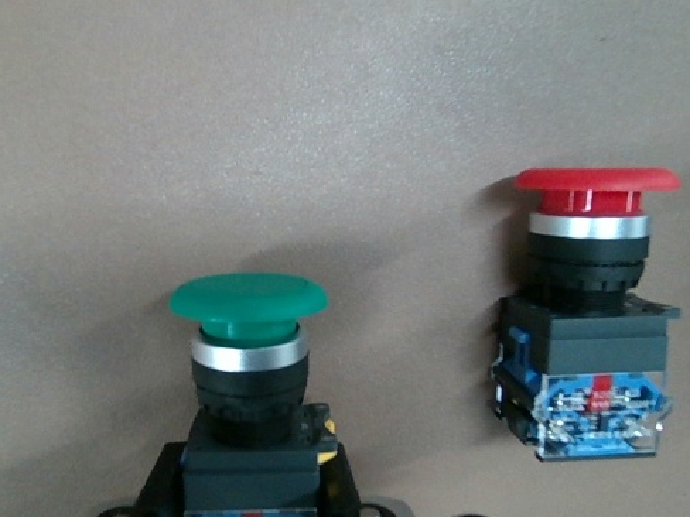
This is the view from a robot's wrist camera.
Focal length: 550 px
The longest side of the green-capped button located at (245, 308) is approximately 0.03 m.
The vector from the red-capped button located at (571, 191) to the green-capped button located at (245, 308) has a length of 0.09 m.
